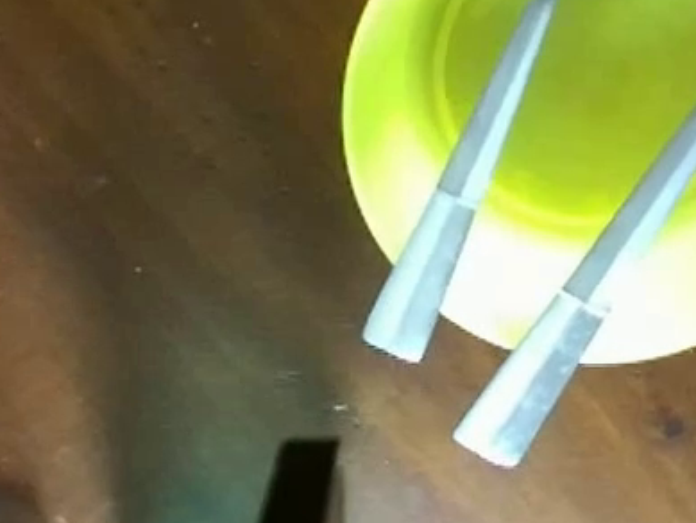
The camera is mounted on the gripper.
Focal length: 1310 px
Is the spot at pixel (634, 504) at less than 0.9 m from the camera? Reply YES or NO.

YES

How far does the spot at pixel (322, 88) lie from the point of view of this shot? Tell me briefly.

0.353 m from the camera.

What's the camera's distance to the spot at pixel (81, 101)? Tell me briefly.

Around 0.361 m.

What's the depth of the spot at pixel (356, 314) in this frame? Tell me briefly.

Estimated at 0.378 m.

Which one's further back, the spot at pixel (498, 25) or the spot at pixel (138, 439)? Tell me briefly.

It would be the spot at pixel (138, 439).

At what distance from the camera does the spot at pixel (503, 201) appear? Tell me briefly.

Estimated at 0.361 m.

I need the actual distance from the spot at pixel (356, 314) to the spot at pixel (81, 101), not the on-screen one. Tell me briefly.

I'd say 0.095 m.

